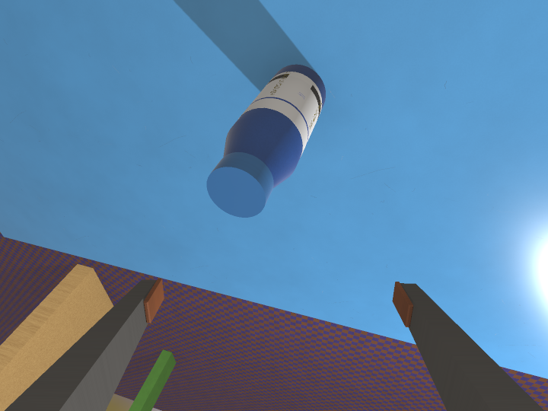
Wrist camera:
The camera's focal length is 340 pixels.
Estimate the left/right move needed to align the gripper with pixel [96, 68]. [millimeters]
155 mm to the left.
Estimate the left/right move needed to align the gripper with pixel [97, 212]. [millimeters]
225 mm to the left.
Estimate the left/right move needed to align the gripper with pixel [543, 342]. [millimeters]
263 mm to the right.
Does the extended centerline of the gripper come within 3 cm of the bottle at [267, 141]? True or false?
False.
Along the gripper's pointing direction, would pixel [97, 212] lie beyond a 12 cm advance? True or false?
True.
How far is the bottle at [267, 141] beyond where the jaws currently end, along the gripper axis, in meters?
0.030 m.
